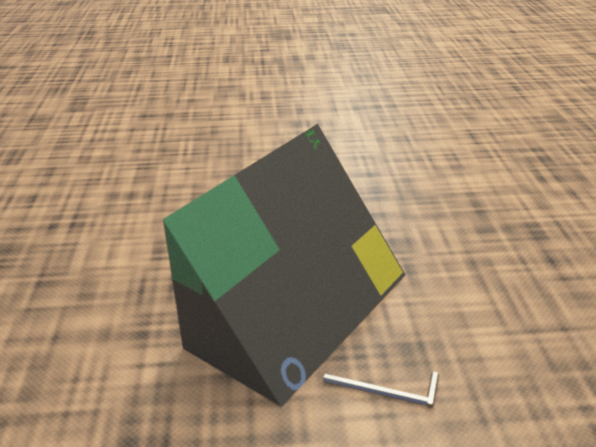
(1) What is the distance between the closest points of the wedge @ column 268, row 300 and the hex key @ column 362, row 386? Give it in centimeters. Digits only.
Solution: 0.5
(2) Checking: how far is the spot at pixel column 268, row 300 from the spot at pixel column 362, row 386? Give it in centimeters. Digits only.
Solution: 5.2
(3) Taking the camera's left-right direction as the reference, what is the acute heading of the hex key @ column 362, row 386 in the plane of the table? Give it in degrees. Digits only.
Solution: 17
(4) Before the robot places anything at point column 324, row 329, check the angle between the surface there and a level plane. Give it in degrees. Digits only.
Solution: 51
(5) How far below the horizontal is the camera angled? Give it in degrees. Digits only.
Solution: 34
